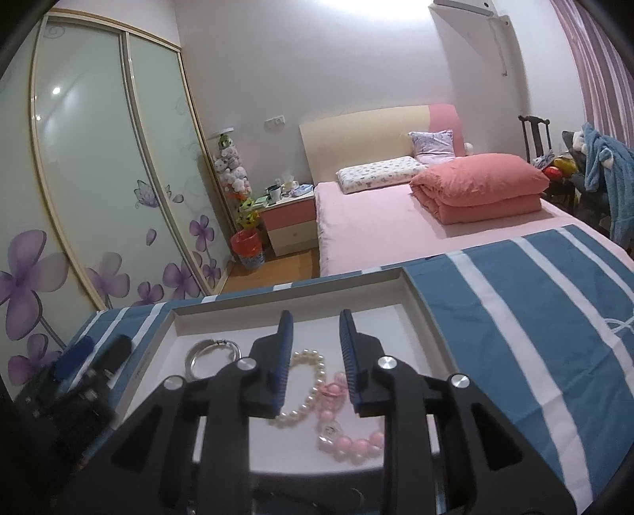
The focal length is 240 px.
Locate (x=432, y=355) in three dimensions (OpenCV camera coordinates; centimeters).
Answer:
(10.4, 8.7, 18.8)

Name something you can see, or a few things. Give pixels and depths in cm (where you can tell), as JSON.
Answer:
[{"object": "shallow white tray", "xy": [420, 313], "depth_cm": 22.5}, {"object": "white pearl strand", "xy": [305, 390]}]

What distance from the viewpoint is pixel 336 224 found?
1.296 meters

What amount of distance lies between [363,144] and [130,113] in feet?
5.918

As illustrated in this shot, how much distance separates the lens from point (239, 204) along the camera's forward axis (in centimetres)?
207.2

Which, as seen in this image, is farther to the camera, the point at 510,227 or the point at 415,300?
the point at 510,227

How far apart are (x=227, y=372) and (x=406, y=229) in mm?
1107

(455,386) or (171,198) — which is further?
(171,198)

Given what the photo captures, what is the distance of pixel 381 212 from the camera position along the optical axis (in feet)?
4.203

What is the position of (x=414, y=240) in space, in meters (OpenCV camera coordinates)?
(0.416, -0.076, 0.974)

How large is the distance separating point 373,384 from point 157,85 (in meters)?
2.134

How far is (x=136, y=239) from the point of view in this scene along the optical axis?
106.6 cm

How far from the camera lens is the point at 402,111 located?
1.747 meters

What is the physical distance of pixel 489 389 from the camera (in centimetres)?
14.4

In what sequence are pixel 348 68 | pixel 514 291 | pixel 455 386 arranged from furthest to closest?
pixel 348 68, pixel 514 291, pixel 455 386

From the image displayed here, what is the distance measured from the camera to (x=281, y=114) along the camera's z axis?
1.832 metres

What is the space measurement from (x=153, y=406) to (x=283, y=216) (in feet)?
6.323

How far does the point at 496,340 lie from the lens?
0.181 meters
